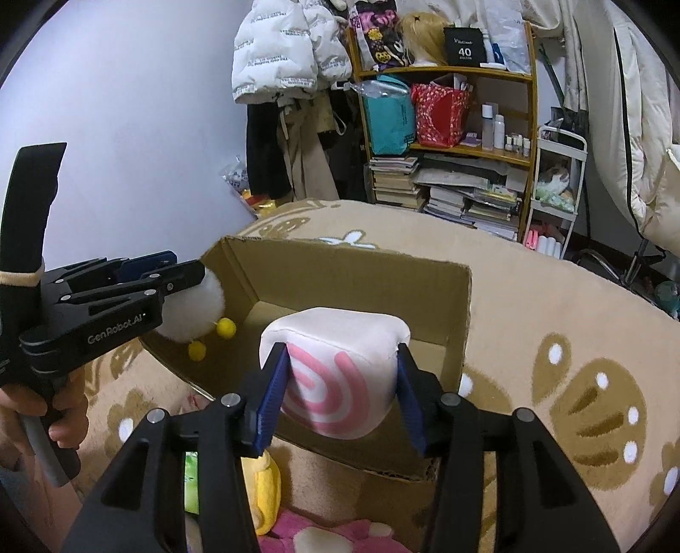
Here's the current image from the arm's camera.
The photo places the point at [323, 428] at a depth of 4.2 inches.
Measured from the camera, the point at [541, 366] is 8.0 inches away.
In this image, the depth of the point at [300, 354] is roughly 4.2 inches.
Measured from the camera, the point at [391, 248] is 15.6 inches away.
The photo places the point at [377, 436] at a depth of 7.6 inches.
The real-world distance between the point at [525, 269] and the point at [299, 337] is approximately 14.2 inches.
